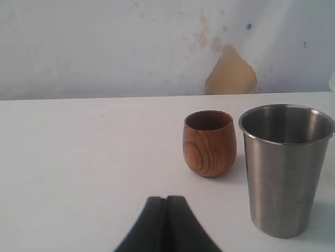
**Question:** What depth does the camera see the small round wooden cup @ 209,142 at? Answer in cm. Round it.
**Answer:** 42

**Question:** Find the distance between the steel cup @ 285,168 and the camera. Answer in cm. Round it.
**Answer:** 30

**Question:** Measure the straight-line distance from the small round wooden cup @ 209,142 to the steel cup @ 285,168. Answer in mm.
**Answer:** 129

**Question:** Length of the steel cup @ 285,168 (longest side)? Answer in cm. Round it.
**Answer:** 14

